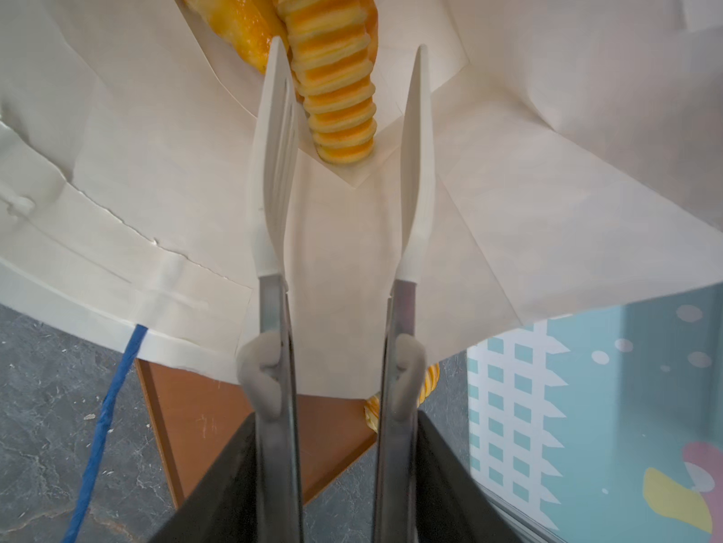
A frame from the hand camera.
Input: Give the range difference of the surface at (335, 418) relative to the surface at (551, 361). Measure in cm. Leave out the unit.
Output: -17.1
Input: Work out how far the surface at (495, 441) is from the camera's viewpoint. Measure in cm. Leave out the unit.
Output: 69.1
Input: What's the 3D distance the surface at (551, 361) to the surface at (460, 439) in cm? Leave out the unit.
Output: 23.6
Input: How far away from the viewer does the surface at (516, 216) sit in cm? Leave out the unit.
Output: 16.2
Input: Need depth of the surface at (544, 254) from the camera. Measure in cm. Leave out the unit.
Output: 14.6
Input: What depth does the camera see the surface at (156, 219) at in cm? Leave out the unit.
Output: 13.4
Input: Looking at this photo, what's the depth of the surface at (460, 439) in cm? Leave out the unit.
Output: 65.5
